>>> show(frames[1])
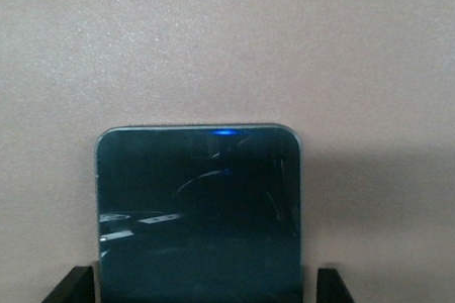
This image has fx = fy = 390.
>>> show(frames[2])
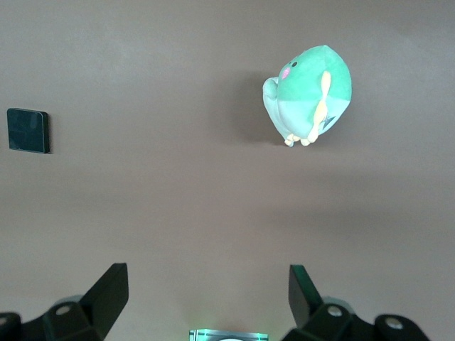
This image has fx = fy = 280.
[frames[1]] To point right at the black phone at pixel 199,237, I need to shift 0 centimeters to the left and 3 centimeters up.
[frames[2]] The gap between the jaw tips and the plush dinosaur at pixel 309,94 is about 28 centimeters.
